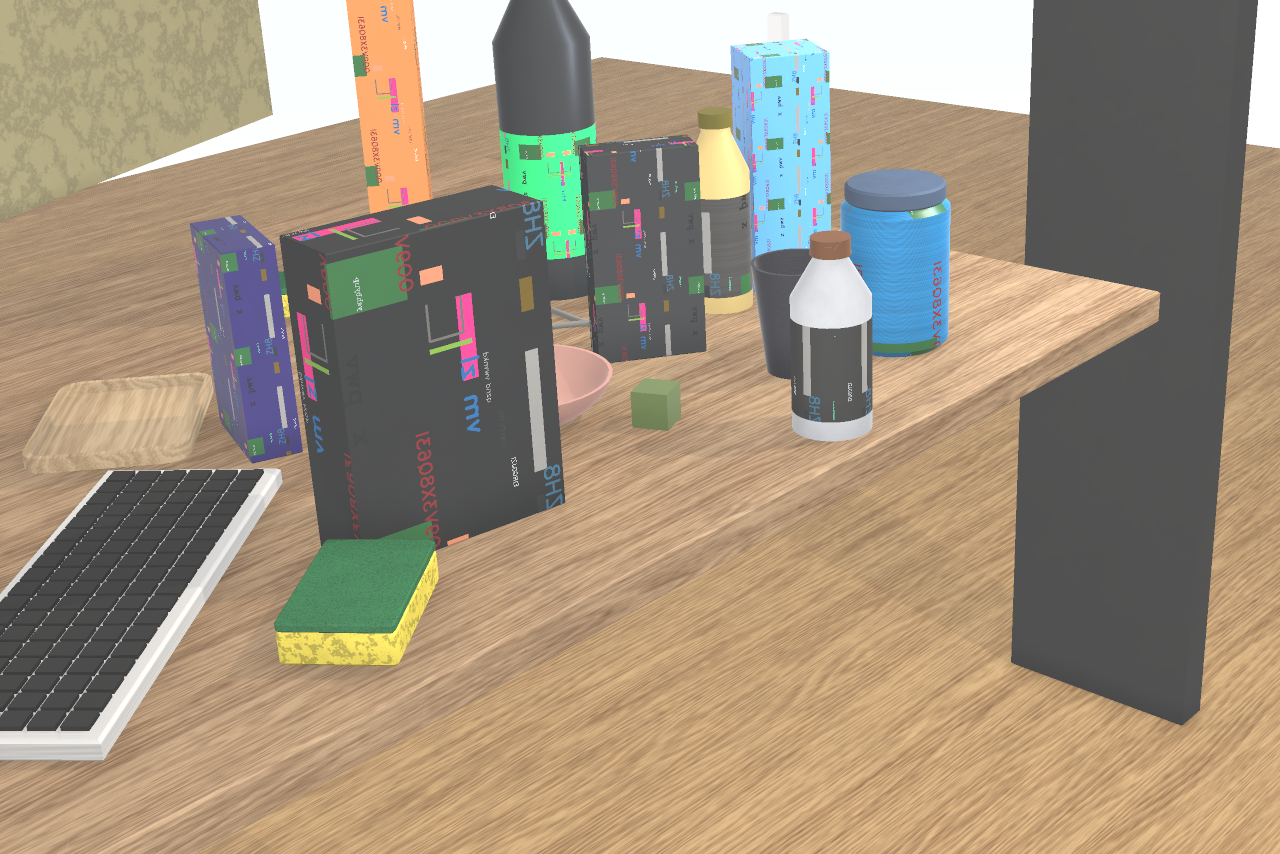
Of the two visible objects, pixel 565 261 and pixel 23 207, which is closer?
pixel 565 261

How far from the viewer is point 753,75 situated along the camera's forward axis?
1.547 metres

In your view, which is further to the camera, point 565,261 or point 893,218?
point 565,261

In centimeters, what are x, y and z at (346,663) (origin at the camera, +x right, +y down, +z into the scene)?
(-17.1, 13.8, 103.5)

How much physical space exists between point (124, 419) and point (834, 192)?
4.204 metres

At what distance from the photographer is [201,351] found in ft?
5.117

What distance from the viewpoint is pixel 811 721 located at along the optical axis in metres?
2.689

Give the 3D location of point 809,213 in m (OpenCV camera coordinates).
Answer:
(0.154, -0.193, 1.605)

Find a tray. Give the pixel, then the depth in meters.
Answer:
(120, 423), 1.403 meters

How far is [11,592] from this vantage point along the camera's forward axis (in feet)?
3.642

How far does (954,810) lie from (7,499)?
61.18 inches

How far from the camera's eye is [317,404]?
1127 mm

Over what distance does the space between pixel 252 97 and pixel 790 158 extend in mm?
5503

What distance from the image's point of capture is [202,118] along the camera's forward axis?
6.484m

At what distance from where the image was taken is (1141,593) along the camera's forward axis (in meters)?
2.596

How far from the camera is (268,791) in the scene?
94.9cm

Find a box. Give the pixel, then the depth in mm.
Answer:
(247, 337), 1288 mm

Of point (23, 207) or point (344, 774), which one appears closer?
point (344, 774)

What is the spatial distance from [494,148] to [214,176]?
95.9 centimetres
